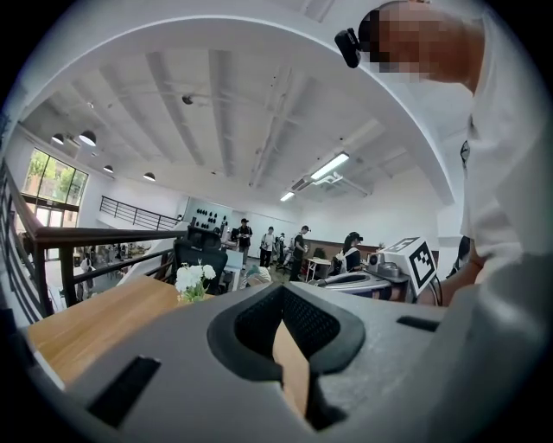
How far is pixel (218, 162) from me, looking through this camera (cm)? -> Pixel (218, 162) sits about 482.4 cm away.
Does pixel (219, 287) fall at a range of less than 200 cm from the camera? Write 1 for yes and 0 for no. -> 1
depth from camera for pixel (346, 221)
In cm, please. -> The depth is 372.2 cm.
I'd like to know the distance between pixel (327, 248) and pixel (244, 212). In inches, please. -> About 150.0 in, straight-line.
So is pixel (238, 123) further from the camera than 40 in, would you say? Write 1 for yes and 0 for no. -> 1
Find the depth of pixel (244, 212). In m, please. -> Somewhere near 5.765 m.
